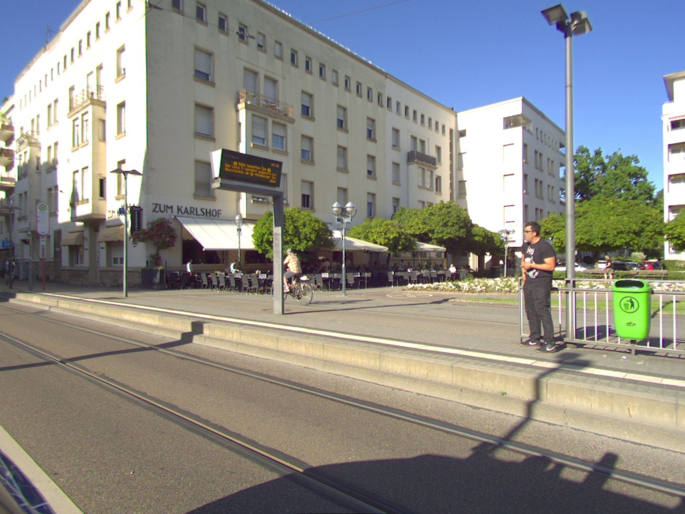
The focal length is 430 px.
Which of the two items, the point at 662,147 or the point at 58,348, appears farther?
the point at 662,147

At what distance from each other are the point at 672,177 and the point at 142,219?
148 feet

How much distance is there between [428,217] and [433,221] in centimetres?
52

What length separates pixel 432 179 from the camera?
44.4m

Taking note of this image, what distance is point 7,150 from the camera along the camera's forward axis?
48247 mm

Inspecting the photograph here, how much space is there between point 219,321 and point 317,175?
82.5 ft

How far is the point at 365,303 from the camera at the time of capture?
46.6 feet

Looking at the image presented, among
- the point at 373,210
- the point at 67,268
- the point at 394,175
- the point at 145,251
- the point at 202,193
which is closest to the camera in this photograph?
the point at 145,251

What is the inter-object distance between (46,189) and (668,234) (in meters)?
45.9

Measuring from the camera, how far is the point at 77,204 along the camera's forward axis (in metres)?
27.1

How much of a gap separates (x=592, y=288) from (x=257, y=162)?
6860mm

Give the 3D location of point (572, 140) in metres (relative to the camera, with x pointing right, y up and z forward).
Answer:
(3.19, 1.57, 5.91)

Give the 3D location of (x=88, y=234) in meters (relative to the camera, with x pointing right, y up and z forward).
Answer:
(-16.79, 1.46, 28.34)

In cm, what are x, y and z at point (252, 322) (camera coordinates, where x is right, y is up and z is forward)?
(-180, -128, 857)

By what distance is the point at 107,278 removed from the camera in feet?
85.5

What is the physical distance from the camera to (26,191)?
35545 mm

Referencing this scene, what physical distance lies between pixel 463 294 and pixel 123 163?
68.0 feet

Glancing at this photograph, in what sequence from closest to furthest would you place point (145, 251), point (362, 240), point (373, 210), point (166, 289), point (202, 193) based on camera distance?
1. point (166, 289)
2. point (145, 251)
3. point (202, 193)
4. point (362, 240)
5. point (373, 210)

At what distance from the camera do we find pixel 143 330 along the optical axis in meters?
9.34

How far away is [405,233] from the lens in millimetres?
29163

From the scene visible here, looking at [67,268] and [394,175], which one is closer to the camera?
[67,268]

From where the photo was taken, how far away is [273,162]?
9.77m
